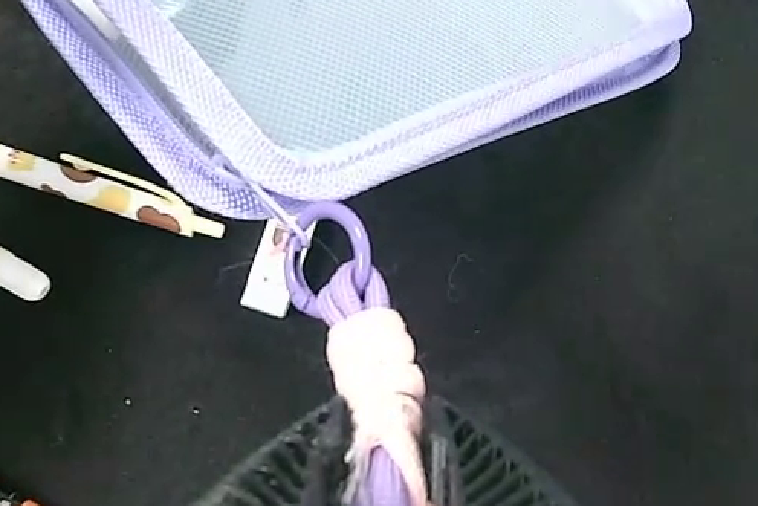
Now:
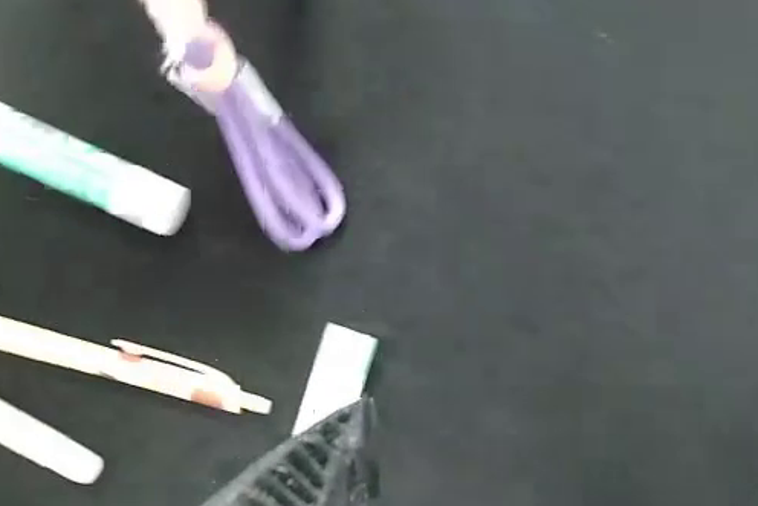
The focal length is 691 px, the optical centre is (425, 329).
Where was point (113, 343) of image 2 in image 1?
[61, 157]
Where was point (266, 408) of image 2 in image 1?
[219, 233]
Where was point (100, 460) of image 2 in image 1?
[46, 279]
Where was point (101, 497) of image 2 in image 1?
[51, 314]
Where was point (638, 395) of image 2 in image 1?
[599, 239]
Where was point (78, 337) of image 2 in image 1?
[23, 150]
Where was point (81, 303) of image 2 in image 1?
[20, 112]
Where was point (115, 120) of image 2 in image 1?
out of view
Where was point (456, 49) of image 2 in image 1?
out of view
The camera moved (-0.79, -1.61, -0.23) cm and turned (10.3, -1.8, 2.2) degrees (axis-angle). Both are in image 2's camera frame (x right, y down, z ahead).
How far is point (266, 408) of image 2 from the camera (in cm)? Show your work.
In image 1: (219, 233)
Lens distortion: small
Corrected for the turn = (219, 233) rotated by (-10.3, 1.8, -2.2) degrees = (243, 366)
Shift in y = 366 - 408 = -42 px
Pixels from centre = 366 - 329 = 37 px
Depth = (focal length · move down - pixels from centre · move ahead) / shift = (691 · (-1.61) - 37 · (-0.23)) / (-42) = (-1112.51 - (-8.51)) / (-42) = -1104 / (-42) = 26.3 cm
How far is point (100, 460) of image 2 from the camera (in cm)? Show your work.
In image 1: (46, 279)
Lens distortion: small
Corrected for the turn = (46, 279) rotated by (-10.3, 1.8, -2.2) degrees = (73, 417)
Shift in y = 417 - 460 = -43 px
Pixels from centre = 417 - 329 = 88 px
Depth = (focal length · move down - pixels from centre · move ahead) / shift = (691 · (-1.61) - 88 · (-0.23)) / (-43) = (-1112.51 - (-20.24)) / (-43) = -1092.27 / (-43) = 25.4 cm
